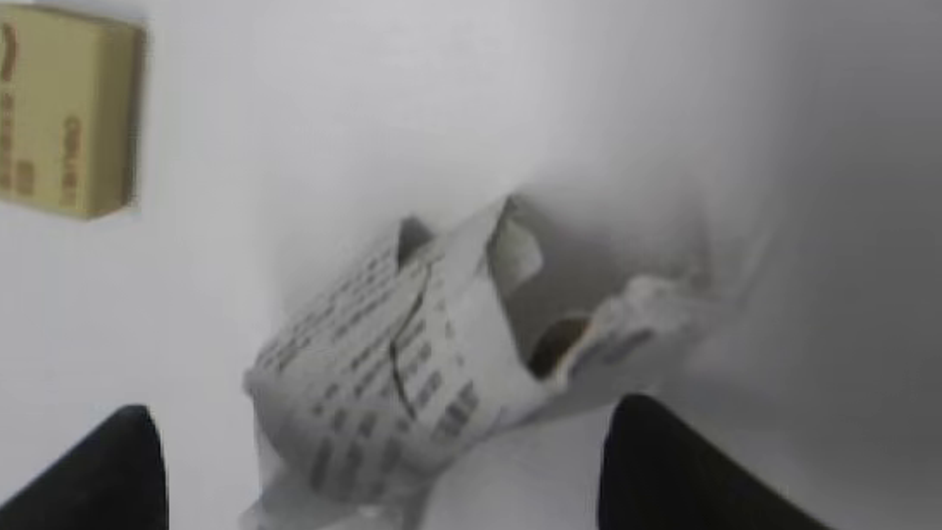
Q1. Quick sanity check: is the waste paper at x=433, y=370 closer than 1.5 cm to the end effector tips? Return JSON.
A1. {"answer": false}

